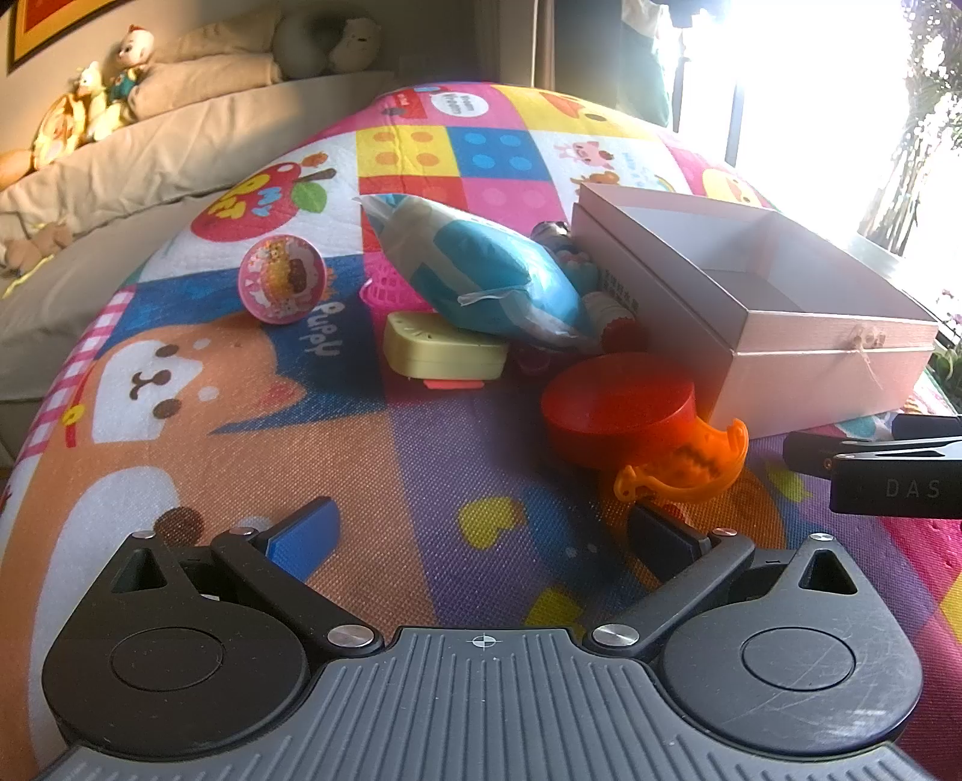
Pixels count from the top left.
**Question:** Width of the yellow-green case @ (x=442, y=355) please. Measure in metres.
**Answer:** roughly 0.028 m

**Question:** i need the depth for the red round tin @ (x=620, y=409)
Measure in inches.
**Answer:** roughly 6.2 in

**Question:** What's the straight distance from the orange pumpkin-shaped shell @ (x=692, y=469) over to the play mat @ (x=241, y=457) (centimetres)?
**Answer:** roughly 17.8 cm

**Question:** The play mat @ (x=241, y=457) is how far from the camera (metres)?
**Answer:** roughly 0.169 m

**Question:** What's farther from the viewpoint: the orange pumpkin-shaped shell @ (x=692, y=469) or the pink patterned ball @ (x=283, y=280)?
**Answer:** the pink patterned ball

